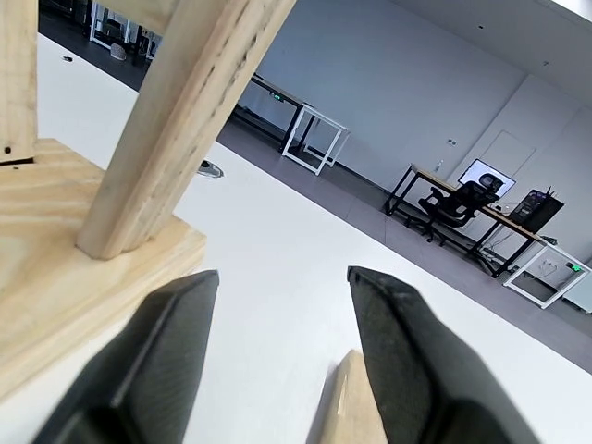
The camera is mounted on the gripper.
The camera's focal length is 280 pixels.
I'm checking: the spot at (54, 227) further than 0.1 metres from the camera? yes
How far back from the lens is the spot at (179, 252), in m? approximately 0.190 metres
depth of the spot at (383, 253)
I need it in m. approximately 0.425 metres
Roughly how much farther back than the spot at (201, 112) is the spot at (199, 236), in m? approximately 0.083 metres
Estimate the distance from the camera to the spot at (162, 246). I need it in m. approximately 0.183 metres
